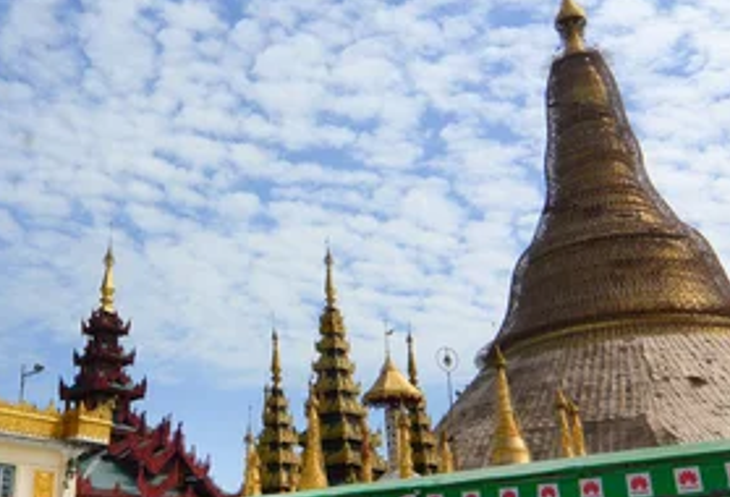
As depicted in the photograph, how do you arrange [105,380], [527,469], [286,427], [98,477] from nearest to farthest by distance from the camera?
[527,469] → [98,477] → [105,380] → [286,427]

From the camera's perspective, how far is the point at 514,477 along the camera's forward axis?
1403 centimetres

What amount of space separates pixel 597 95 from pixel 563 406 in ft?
113

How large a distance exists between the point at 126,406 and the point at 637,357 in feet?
97.5

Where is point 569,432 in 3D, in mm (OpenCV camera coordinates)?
(7821, 7268, 37041)

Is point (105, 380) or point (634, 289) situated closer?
point (105, 380)

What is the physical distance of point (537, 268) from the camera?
6320 centimetres

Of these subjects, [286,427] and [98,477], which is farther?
[286,427]

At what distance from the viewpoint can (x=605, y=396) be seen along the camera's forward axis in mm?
53072

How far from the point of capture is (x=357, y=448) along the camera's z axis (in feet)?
174

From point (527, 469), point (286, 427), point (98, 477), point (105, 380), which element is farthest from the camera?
point (286, 427)

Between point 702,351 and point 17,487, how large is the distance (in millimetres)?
41744

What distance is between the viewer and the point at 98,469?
3352 centimetres

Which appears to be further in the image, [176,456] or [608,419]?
[608,419]

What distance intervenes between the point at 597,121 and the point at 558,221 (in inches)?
294

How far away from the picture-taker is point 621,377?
5415 cm

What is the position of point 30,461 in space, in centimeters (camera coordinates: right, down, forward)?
(-1102, 706, 2861)

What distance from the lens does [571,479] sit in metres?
13.6

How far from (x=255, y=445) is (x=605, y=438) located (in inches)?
732

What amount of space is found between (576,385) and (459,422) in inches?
343

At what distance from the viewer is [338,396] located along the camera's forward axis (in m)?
53.8

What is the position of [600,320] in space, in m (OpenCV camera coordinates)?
(14.23, 4.52, 58.89)

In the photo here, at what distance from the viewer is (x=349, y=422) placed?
53656 mm
